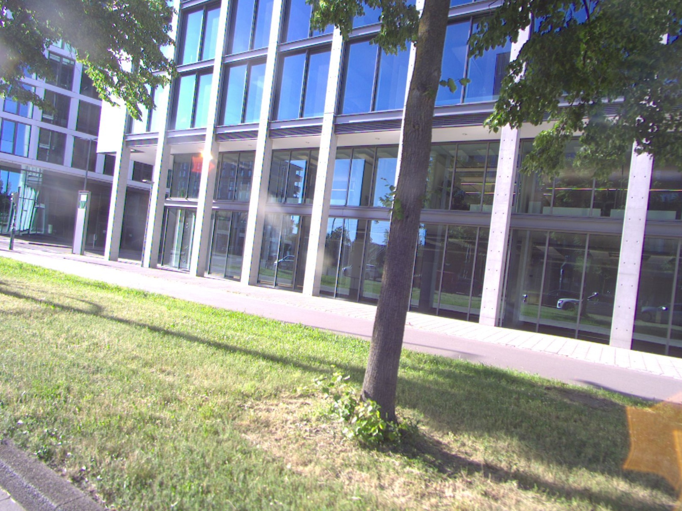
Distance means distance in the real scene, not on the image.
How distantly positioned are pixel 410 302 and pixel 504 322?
47.0 feet

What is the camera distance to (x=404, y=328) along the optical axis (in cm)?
351

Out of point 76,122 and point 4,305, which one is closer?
point 4,305

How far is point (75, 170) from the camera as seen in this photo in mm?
42380

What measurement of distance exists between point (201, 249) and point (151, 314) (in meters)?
14.0

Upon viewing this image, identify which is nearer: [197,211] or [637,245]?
[637,245]

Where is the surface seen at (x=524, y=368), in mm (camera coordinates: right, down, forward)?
(3525, 2081, 7821)

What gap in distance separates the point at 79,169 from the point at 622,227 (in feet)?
152

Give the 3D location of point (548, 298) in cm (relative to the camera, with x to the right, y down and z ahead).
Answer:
(724, 144, 1423)

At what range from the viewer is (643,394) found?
6.64 meters

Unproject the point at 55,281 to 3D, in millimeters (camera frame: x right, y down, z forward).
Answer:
(-8111, 730, 12511)

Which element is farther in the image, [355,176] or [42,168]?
[42,168]

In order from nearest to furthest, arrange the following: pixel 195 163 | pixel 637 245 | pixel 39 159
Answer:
pixel 637 245
pixel 195 163
pixel 39 159

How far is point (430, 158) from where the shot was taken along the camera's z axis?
354 cm

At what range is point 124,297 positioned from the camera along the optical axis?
1113 centimetres

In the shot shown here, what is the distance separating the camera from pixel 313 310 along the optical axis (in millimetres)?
13277

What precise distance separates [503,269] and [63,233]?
156 ft

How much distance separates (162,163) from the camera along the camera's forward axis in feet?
79.7

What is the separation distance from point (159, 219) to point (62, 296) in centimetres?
1579

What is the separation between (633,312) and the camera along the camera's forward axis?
11.1 meters

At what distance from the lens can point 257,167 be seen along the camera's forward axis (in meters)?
19.9

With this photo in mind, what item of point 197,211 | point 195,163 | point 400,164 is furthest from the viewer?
point 195,163

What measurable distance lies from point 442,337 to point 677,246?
8230 mm
